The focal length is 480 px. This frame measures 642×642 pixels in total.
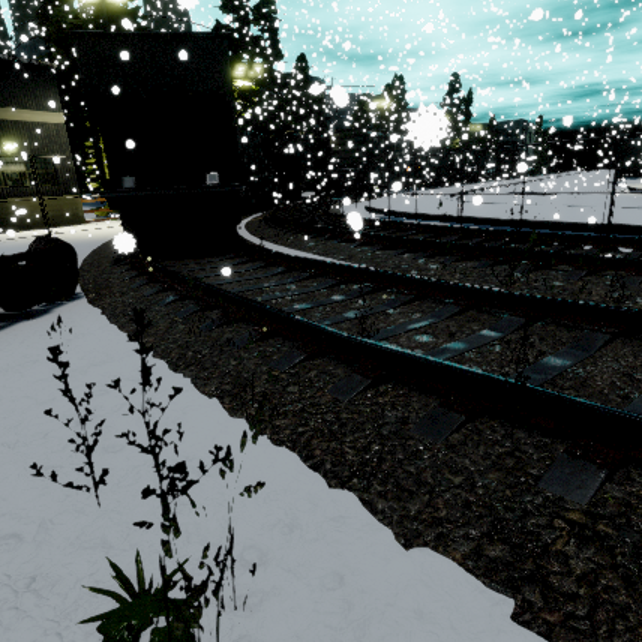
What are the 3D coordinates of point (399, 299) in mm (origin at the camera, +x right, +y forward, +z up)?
(951, 5799, 244)

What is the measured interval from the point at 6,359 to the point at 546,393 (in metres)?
5.03

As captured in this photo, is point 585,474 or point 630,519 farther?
point 585,474

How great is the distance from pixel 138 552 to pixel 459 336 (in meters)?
3.38

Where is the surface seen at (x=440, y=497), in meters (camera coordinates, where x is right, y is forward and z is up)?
(0.59, 2.31, -0.87)

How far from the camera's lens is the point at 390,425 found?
2945mm

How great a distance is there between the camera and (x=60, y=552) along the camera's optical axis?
2151 mm

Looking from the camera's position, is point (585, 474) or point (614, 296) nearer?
point (585, 474)

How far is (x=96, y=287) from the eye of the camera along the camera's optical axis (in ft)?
27.5

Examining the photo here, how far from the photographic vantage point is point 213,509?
7.81 feet

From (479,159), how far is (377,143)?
3738 centimetres

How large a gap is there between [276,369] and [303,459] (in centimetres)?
128

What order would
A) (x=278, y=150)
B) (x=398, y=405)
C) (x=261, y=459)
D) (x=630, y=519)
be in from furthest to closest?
(x=278, y=150) > (x=398, y=405) > (x=261, y=459) > (x=630, y=519)

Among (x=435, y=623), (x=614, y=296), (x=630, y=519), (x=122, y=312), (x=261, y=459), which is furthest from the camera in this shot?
(x=122, y=312)

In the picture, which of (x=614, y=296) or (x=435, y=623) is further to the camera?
(x=614, y=296)

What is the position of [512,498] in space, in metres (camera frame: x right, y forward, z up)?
(0.91, 2.22, -0.85)

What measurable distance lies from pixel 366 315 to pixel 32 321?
4451 mm

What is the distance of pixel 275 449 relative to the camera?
2922mm

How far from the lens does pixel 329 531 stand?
7.12ft

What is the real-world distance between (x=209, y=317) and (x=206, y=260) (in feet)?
15.9

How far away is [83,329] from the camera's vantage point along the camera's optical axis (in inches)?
233

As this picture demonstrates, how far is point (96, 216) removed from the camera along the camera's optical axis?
3221 cm

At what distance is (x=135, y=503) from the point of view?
8.10 ft
